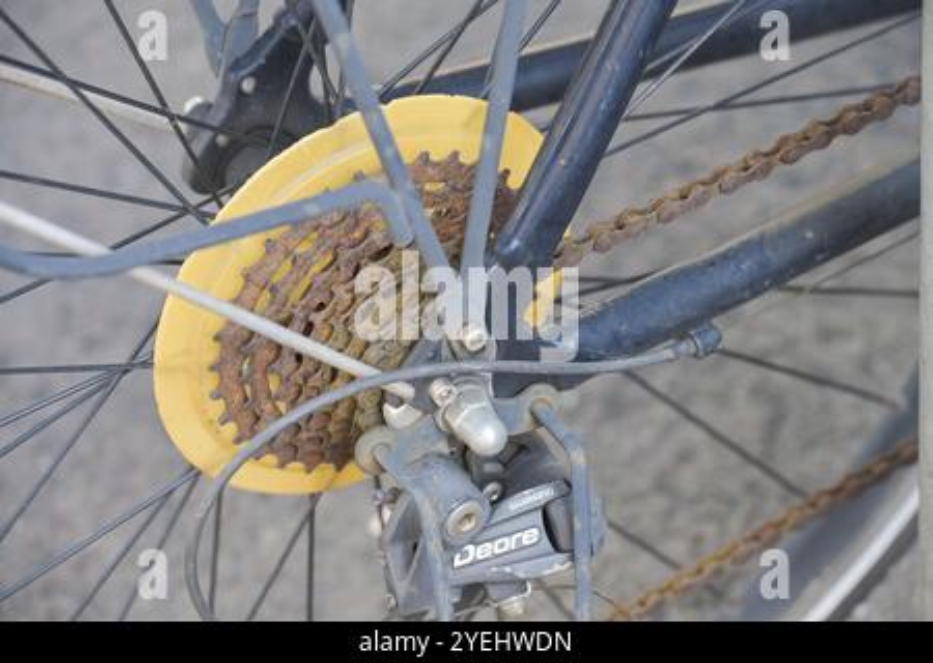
[request] Not the length, the width: how wide is the rear derailleur at (479, 502) in centimetres?
[reply] ~6.9 cm
